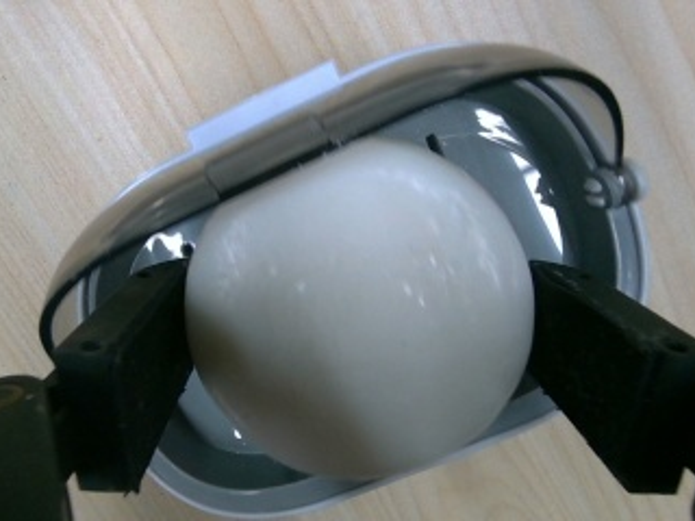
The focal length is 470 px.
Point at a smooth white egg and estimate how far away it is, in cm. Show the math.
Pixel: (357, 315)
Edges: (298, 170), (427, 461)
Size in pixels = sqrt((427 - 298)^2 + (461 - 170)^2) = 318 px
Actual size: about 5.0 cm
Distance from the camera = focal length * actual size / size in pixels = 470 * 5.0 / 318 = 7.4 cm
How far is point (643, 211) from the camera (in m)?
0.148
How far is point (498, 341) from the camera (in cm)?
7.2
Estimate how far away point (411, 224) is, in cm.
6.9
